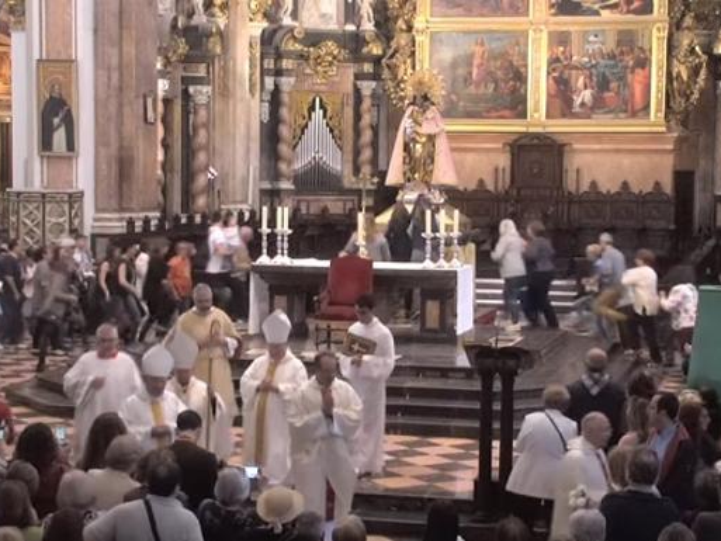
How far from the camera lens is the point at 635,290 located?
17.4 metres

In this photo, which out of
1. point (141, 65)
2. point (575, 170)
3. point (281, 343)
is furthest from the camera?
point (575, 170)

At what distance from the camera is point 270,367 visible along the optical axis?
1108 centimetres

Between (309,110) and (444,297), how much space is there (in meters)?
15.0

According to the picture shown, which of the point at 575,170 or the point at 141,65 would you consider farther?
the point at 575,170

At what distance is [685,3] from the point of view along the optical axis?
104ft

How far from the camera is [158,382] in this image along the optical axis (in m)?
9.52

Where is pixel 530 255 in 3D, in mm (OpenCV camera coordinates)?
(2226, -202, 19983)

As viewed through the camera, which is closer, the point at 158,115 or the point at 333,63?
the point at 158,115

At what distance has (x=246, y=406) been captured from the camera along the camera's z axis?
445 inches

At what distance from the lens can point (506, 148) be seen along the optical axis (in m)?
32.0

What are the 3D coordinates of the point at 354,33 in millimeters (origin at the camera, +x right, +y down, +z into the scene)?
(-119, -5036, 32285)

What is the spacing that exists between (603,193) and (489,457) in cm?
2131

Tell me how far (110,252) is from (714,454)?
1035 cm

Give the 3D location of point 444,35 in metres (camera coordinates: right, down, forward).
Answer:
(1.76, -4.91, 31.88)

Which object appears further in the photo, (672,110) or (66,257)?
(672,110)

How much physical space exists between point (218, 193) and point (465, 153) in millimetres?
6166

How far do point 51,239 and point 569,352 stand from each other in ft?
25.0

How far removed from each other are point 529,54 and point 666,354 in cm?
1459

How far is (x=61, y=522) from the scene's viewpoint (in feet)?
20.3

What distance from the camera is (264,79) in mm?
31343

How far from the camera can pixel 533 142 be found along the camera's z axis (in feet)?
104

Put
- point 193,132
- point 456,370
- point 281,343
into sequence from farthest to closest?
point 193,132 → point 456,370 → point 281,343
